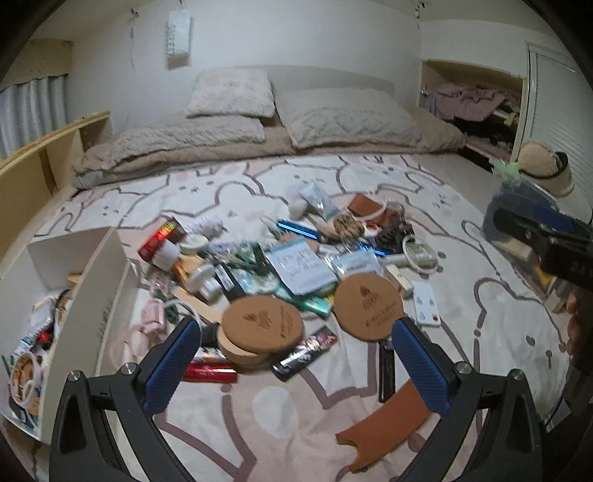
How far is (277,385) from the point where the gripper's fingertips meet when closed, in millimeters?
137

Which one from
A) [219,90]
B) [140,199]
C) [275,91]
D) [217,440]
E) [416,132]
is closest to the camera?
[217,440]

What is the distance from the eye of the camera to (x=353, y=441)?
0.494 feet

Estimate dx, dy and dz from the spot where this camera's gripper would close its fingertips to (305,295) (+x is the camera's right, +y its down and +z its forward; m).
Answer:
(0.015, 0.019, 0.168)

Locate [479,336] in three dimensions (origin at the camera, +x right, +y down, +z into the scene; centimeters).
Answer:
(27.2, 11.9, 23.6)

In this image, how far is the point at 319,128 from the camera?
2.653 feet

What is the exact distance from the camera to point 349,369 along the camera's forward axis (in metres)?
0.23

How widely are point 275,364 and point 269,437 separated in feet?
0.27

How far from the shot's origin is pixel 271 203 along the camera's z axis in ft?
1.66

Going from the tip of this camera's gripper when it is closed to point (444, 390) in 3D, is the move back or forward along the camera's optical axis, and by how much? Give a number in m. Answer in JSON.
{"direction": "back", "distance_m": 0.076}

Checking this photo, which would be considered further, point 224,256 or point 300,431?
point 224,256

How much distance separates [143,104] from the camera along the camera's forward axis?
2.707ft

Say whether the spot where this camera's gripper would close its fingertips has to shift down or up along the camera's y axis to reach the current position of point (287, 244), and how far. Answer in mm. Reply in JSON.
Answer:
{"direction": "up", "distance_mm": 51}

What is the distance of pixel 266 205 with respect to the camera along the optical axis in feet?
1.64

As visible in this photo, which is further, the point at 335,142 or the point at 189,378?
the point at 335,142

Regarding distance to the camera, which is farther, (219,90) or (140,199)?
(219,90)

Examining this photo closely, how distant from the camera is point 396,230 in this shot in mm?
383

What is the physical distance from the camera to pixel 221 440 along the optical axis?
0.16 meters

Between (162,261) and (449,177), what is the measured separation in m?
0.95

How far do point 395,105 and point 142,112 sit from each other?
135.6cm

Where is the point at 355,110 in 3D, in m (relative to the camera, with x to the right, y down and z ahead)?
(0.277, -0.650, 0.852)

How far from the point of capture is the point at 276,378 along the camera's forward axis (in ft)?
0.73

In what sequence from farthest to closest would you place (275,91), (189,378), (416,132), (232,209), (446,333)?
(275,91) > (416,132) > (232,209) > (446,333) > (189,378)

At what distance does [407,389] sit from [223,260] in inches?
12.26

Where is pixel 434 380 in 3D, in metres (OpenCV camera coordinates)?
(0.052, 0.046, 0.063)

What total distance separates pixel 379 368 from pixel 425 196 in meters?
0.54

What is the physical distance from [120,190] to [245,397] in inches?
30.56
